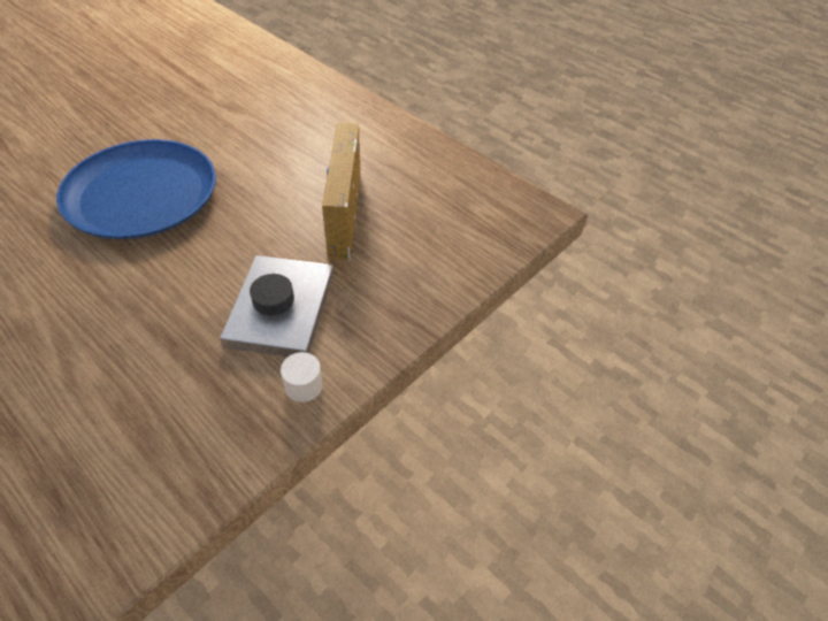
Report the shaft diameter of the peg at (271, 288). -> roughly 34 mm
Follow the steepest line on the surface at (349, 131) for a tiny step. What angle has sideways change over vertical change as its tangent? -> roughly 90°
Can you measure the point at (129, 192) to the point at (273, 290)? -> roughly 213 mm
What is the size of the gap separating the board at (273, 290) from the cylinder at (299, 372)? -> roughly 10 mm
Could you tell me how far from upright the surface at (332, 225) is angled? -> roughly 0°
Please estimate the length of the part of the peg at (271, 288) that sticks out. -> roughly 13 mm
